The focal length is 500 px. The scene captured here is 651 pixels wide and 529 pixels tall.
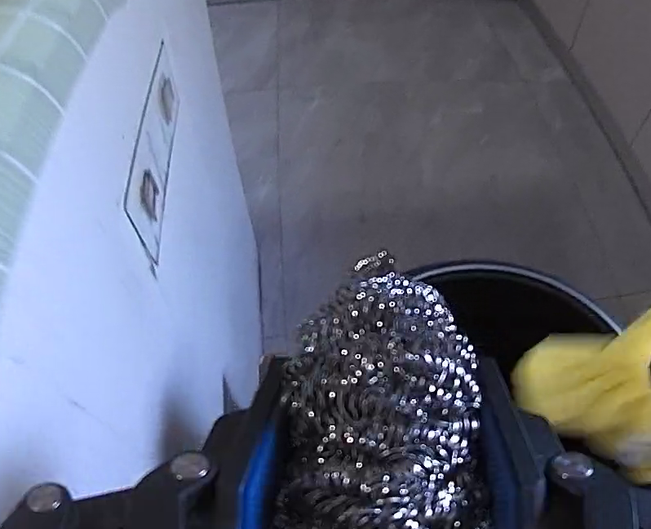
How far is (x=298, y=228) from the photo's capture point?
1129mm

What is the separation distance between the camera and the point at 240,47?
1.492 metres

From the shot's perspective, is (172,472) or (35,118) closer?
(172,472)

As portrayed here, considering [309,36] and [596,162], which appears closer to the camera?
[596,162]

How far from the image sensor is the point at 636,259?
1068mm

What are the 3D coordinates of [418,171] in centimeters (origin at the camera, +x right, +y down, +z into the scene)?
(23.1, -23.3, 121.3)

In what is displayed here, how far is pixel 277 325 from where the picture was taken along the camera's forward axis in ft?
3.308

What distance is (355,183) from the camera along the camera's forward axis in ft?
3.922

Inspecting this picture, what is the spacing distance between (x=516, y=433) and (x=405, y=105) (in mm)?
1351

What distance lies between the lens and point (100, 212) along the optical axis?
0.284 meters

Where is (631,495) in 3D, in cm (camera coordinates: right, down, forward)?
(4.7, 3.8, 6.2)

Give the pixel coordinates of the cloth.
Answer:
(597, 392)

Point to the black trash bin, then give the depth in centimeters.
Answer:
(556,286), 30.8 centimeters

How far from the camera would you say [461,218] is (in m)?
1.136

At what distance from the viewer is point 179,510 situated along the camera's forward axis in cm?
6.8

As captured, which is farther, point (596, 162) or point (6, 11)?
point (596, 162)

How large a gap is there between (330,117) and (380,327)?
4.176ft

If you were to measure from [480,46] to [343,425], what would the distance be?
166.6cm

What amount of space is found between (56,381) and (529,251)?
3.504ft
